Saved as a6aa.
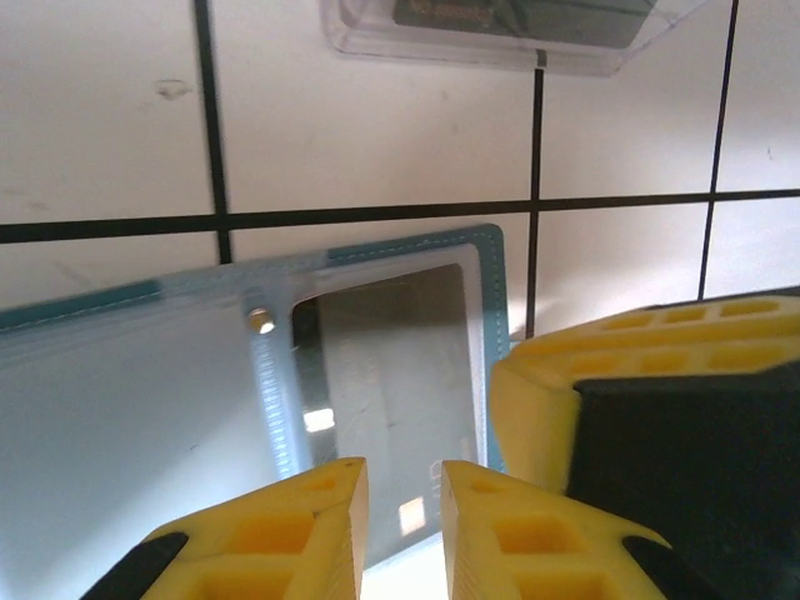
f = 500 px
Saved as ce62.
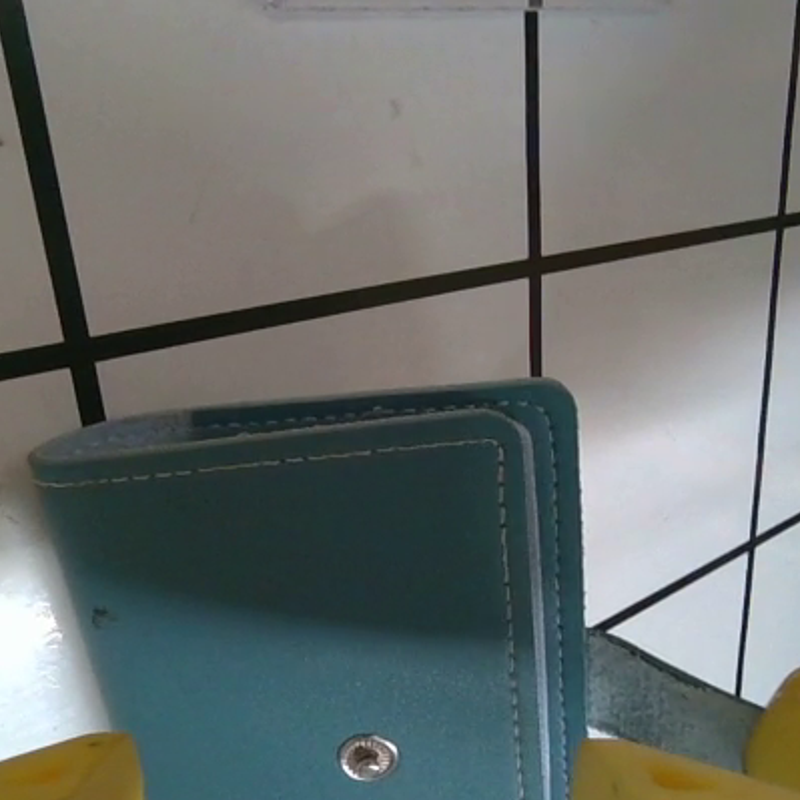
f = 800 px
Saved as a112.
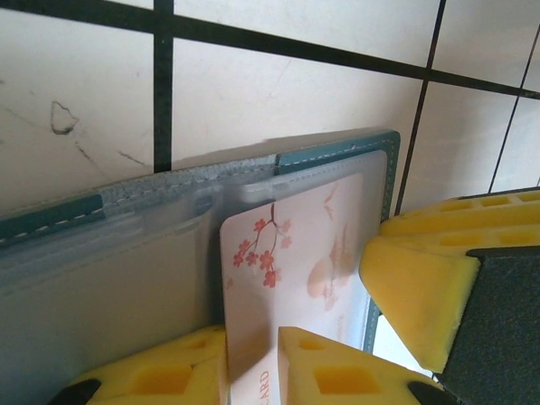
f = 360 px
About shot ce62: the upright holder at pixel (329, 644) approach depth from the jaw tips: 2.0 centimetres
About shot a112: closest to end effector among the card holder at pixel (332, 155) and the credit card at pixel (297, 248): the credit card
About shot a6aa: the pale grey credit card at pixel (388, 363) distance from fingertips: 5.2 centimetres
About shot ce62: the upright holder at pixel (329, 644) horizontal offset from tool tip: left: 0.4 centimetres
